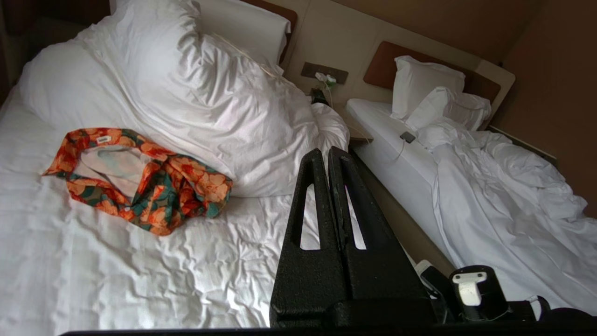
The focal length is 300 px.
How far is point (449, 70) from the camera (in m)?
2.217
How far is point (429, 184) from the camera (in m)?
1.539
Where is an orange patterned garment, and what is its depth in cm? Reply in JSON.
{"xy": [148, 185], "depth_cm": 73.6}
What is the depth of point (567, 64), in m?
2.187
